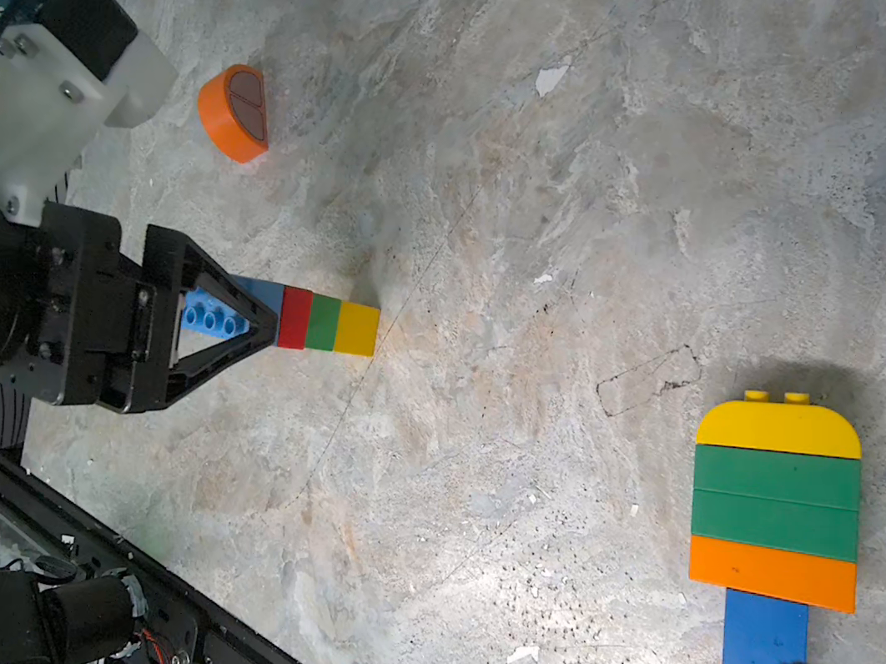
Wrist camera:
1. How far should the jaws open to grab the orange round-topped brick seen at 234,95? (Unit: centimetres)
4.8
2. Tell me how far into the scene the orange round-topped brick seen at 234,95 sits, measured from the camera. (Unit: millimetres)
436
